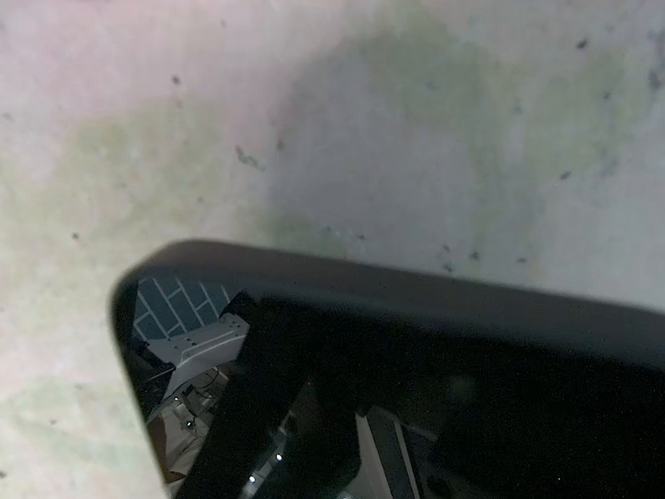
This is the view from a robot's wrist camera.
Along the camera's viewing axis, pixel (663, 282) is 75 millimetres out.
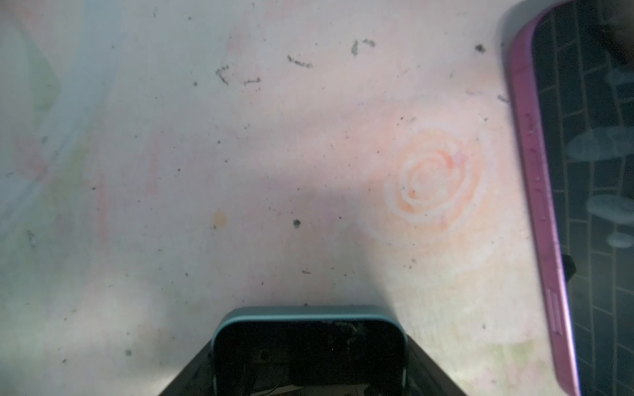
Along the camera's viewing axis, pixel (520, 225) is 90 millimetres out.
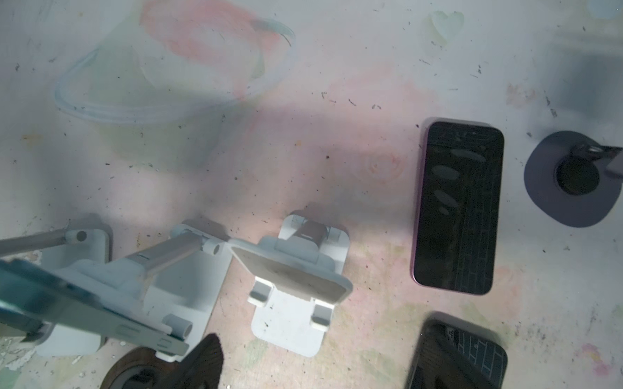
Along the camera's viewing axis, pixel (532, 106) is 234 millimetres out.
